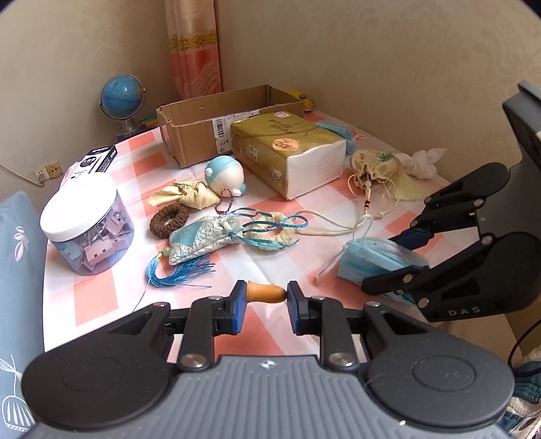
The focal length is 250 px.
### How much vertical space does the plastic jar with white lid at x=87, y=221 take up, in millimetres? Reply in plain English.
The plastic jar with white lid at x=87, y=221 rises 71 mm from the table.

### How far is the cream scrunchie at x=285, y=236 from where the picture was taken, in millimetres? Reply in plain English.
From the viewpoint of this photo, the cream scrunchie at x=285, y=236 is 242 mm away.

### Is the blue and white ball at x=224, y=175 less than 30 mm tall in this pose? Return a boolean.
False

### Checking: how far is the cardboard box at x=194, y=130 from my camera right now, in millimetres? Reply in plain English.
The cardboard box at x=194, y=130 lies at roughly 323 mm from the camera.

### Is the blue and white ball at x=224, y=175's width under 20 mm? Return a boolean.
False

